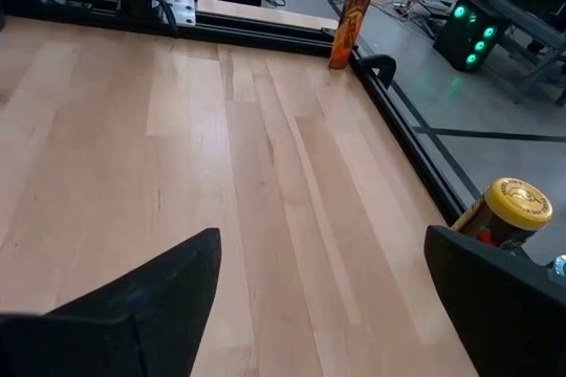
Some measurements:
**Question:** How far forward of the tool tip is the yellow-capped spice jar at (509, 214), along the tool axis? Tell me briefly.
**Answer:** I'd say 14.8cm.

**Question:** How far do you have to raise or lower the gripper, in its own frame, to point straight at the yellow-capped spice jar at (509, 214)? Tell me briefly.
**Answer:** It's 5.8cm down in the gripper's frame.

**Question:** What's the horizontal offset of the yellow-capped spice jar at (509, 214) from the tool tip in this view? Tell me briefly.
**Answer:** Estimate: 16.7cm right.

